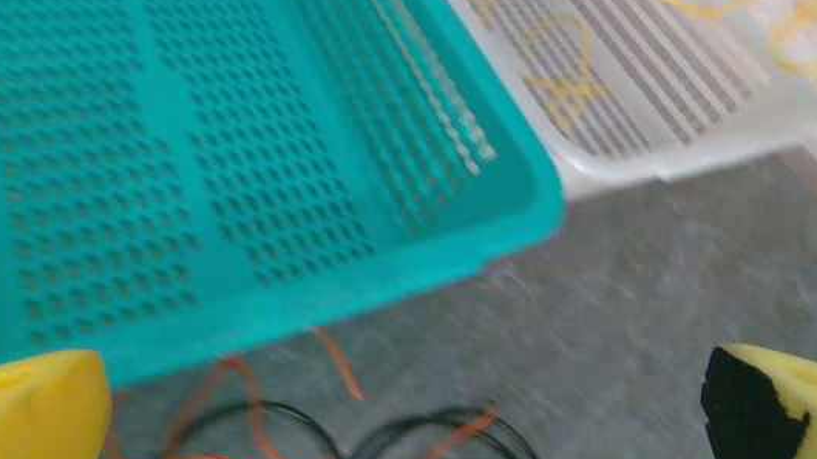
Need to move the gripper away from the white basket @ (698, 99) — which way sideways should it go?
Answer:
left
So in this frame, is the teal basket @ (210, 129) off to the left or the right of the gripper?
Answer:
left
